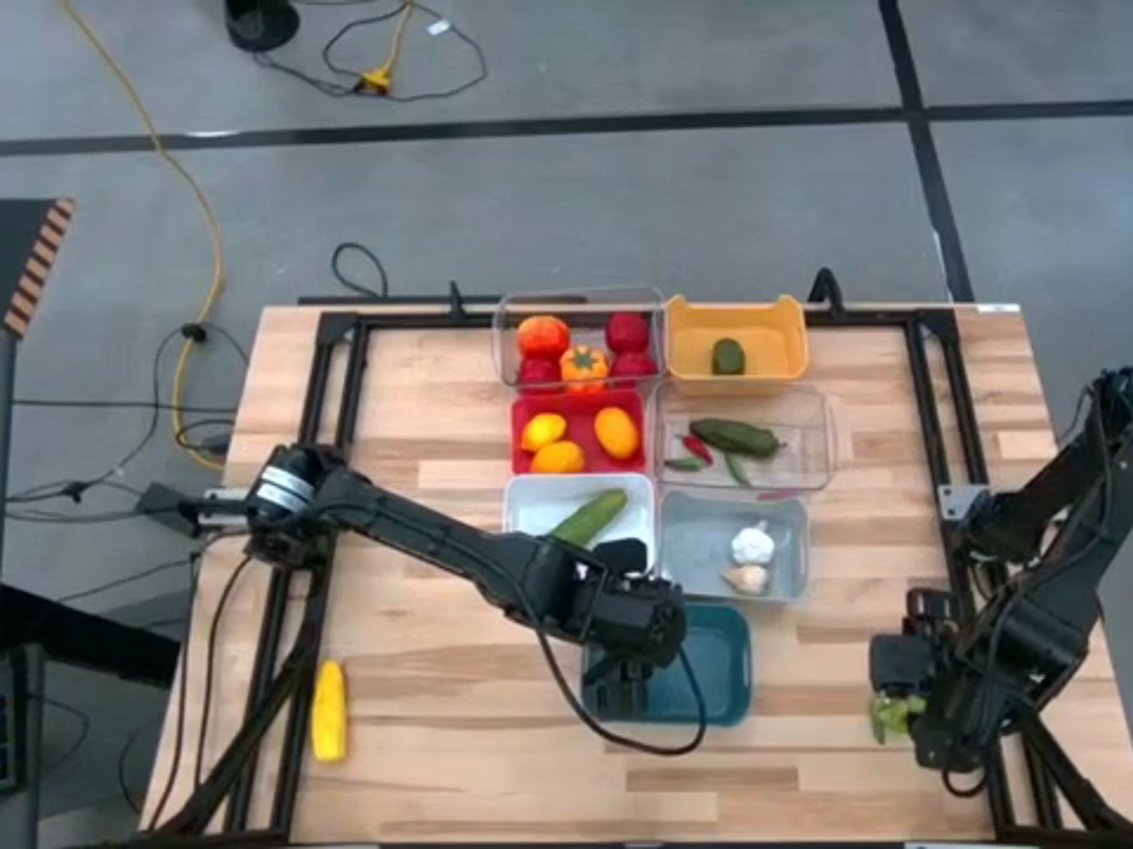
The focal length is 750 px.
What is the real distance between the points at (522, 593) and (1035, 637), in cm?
41.8
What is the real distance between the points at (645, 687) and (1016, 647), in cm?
34.5
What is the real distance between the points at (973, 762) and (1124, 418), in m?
0.326
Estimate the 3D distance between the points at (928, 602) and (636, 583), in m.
0.310
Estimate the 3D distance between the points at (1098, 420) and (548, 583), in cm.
52.1
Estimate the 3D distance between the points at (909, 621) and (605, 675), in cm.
33.3
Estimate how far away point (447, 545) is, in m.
0.646
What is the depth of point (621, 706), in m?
0.750
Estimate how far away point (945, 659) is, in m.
0.713
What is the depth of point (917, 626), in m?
0.790
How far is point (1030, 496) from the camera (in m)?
0.841
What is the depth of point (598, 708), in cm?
76.0
